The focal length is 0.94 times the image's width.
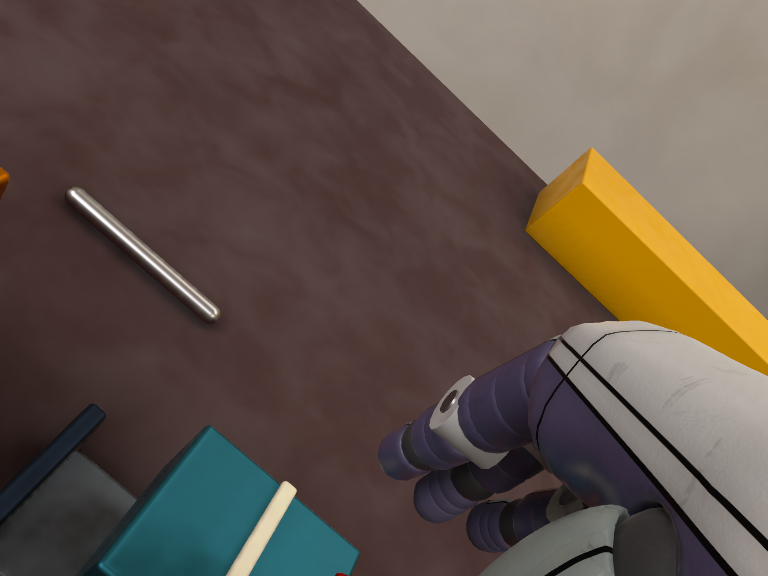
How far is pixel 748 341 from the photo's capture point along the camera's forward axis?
63.6cm

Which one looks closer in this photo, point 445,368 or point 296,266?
point 296,266

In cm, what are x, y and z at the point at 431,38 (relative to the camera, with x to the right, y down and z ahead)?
(12.7, -66.5, 192.3)

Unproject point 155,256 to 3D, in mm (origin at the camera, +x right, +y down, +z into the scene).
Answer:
(-111, -15, 350)

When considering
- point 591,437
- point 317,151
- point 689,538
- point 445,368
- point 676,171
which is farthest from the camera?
point 676,171

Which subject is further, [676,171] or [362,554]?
[676,171]

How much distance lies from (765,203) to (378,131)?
161.3 centimetres

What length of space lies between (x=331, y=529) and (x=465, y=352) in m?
0.250

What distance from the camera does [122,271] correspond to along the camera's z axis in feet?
1.132

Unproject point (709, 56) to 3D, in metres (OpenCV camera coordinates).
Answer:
(0.782, -0.556, 1.732)

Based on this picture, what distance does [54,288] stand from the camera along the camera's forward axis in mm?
317

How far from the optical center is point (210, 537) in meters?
0.218

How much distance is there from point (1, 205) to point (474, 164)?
43.3 cm

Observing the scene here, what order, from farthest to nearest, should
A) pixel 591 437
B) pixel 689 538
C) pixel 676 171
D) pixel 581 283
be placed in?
pixel 676 171, pixel 581 283, pixel 591 437, pixel 689 538

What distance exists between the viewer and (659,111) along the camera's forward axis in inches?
72.06

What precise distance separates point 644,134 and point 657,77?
0.484ft

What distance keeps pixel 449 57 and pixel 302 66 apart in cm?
145.2

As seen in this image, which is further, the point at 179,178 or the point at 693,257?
the point at 693,257

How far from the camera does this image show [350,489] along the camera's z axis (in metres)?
0.355

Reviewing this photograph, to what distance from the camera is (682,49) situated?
5.719ft

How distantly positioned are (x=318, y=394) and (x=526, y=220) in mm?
353

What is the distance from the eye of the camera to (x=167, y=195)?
0.393 meters

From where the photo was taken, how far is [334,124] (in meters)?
0.549
